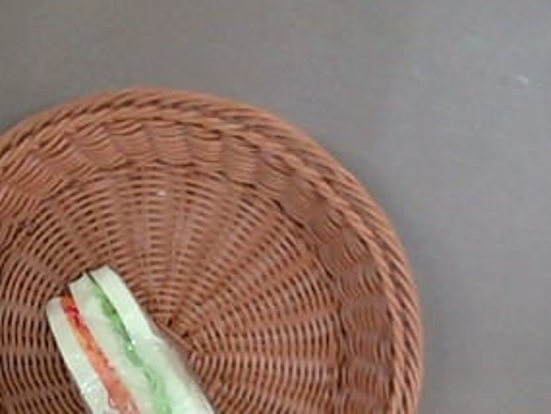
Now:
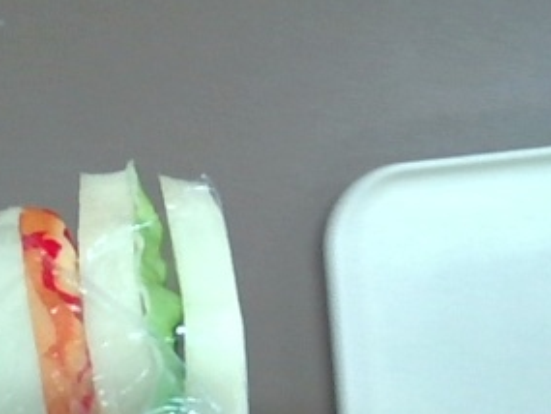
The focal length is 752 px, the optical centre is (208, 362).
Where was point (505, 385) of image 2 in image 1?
out of view
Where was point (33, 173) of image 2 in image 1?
[504, 203]
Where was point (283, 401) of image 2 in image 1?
out of view
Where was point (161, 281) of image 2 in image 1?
out of view
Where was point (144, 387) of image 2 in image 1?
out of view
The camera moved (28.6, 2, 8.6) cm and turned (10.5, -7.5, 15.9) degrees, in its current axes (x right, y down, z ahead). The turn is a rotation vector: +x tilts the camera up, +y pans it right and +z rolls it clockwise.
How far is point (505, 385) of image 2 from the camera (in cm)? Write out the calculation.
In image 1: out of view, so can't triangulate
Estimated depth ≈ 32.5 cm
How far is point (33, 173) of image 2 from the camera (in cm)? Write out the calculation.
In image 1: (504, 203)
Lens distortion: small
Without the rotation = (504, 203) rotated by (-10.5, 7.5, -15.9) degrees = (573, 246)
Disparity in x = 573 - 33 = 540 px
Pixels from centre = 573 - 208 = 365 px
Depth = (focal length × move right - pixels from centre × move ahead) / disparity = (752 × 28.6 - 365 × 8.6) / 540 = (21507.2 - 3139) / 540 = 18368.2 / 540 = 34.0 cm
